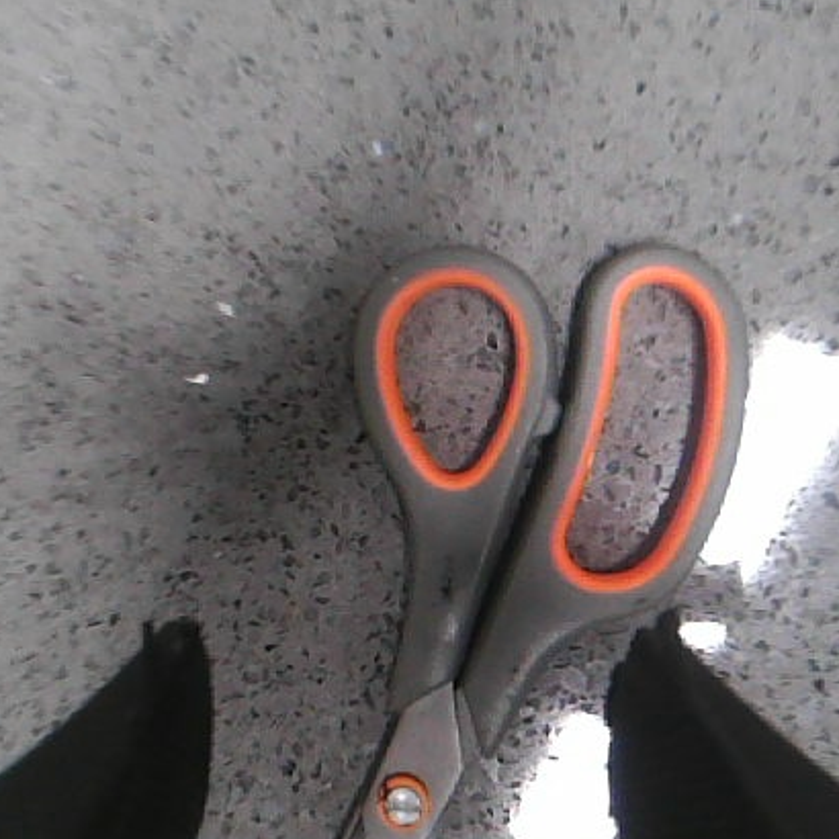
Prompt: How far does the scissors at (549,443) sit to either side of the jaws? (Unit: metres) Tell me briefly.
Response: 0.028 m right to line up with the scissors at (549,443).

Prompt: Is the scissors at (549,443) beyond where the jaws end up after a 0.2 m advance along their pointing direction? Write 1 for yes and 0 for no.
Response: 0

